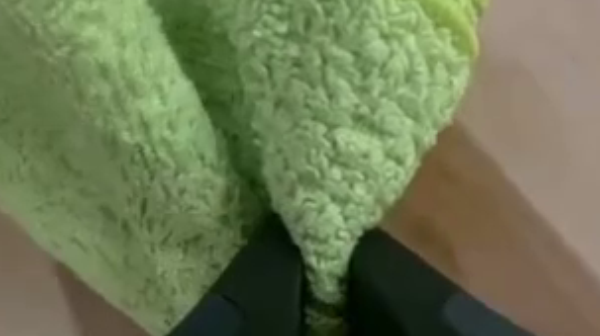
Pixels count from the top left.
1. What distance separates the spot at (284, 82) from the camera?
~10 cm
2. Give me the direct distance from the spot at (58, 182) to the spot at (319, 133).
~5 cm
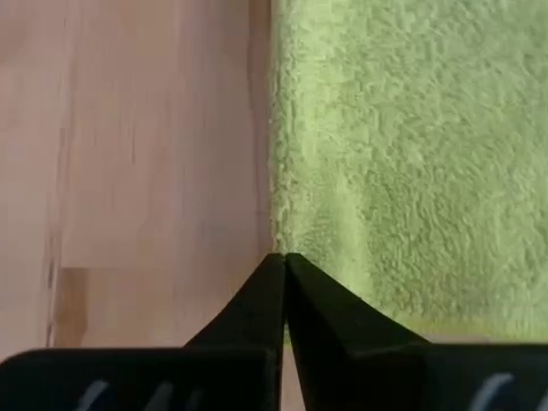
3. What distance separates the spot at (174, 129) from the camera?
~15 cm
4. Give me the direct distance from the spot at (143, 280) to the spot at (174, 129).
~6 cm
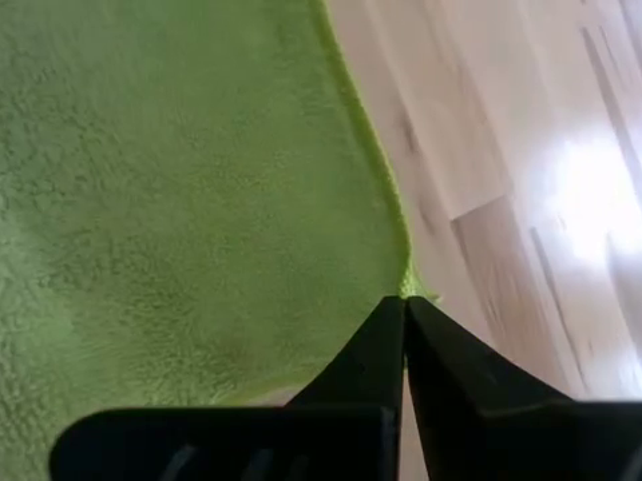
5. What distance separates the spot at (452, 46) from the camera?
~21 cm
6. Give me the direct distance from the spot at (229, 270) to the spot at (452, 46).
~15 cm
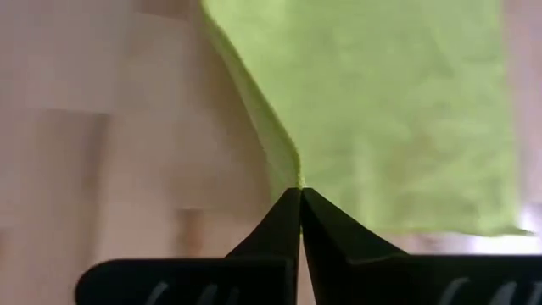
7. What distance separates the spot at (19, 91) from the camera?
~16 cm
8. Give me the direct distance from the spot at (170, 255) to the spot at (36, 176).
~9 cm
